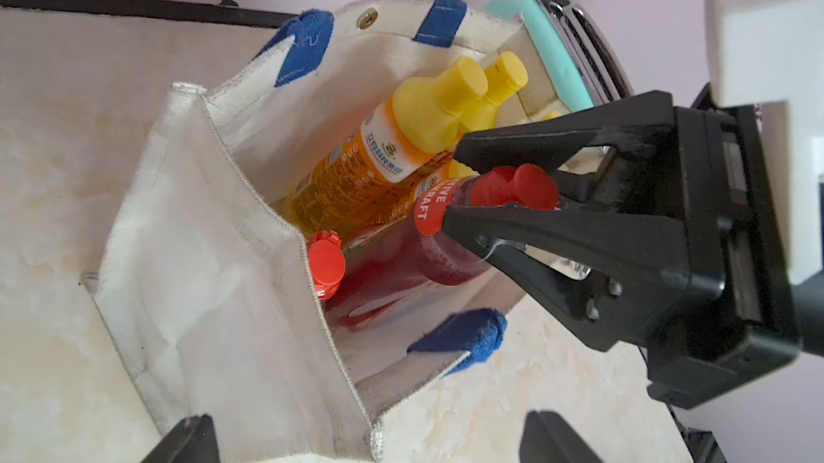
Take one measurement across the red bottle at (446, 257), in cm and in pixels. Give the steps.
Physical size ≈ 4.0 cm
Edge pixels: (409, 214), (466, 281)
Size in pixels = √((466 - 409)² + (281 - 214)²) = 88 px
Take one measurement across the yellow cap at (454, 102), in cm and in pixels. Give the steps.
Physical size ≈ 6.3 cm
Edge pixels: (398, 126), (487, 89)
Size in pixels = √((487 - 398)² + (126 - 89)²) = 96 px
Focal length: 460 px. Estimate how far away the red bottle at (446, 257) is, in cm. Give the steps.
Distance = focal length × physical size / size in pixels = 460 × 4.0 / 88 = 20.9 cm
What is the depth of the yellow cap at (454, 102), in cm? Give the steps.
Distance = focal length × physical size / size in pixels = 460 × 6.3 / 96 = 30.2 cm
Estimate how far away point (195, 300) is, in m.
0.240
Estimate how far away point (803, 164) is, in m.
0.116
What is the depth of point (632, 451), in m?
0.622
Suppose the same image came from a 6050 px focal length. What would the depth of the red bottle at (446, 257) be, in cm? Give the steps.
Distance = focal length × physical size / size in pixels = 6050 × 4.0 / 88 = 275.0 cm
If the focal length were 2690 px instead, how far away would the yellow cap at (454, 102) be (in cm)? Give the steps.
Distance = focal length × physical size / size in pixels = 2690 × 6.3 / 96 = 176.5 cm
